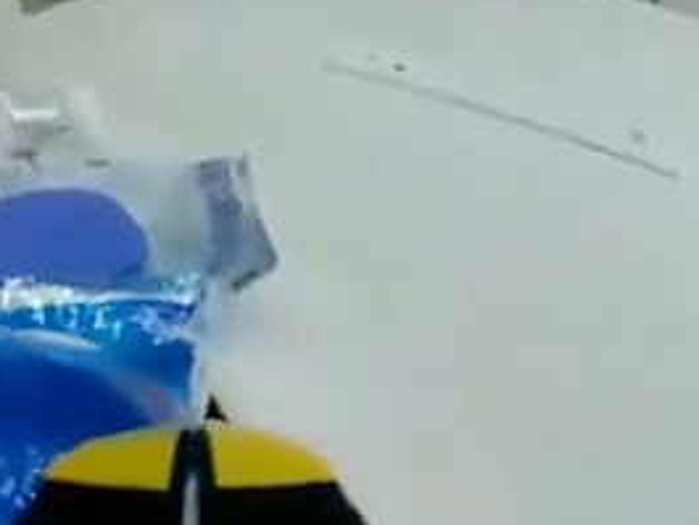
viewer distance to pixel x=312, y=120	35.5 centimeters
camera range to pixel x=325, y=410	18.9 centimeters
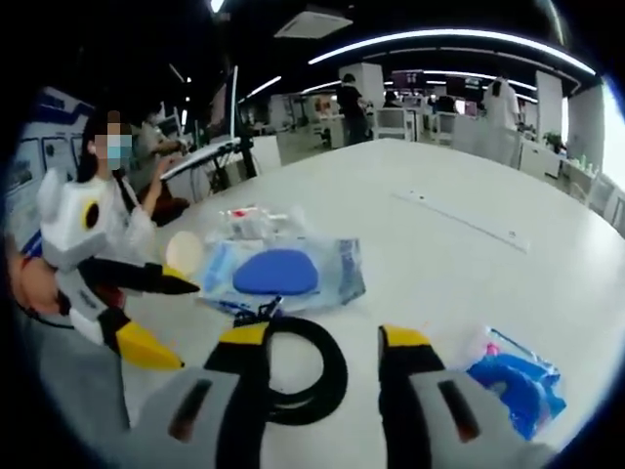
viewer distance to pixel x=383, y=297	20.7 centimeters
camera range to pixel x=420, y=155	63.2 centimeters
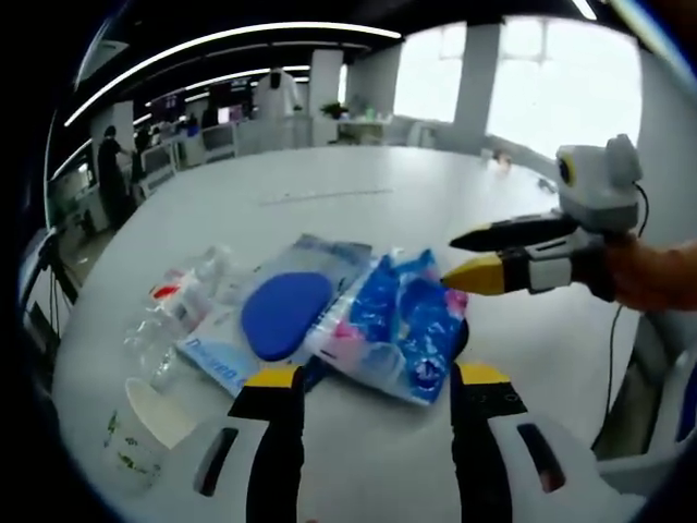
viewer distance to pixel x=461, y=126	247.3 centimeters
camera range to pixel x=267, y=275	24.0 centimeters
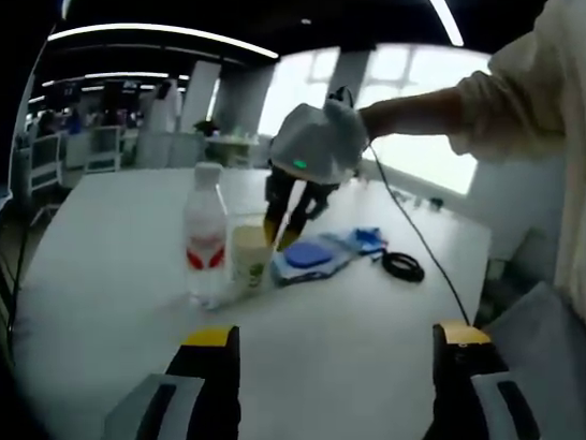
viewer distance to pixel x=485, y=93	17.2 centimeters
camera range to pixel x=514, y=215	143.6 centimeters
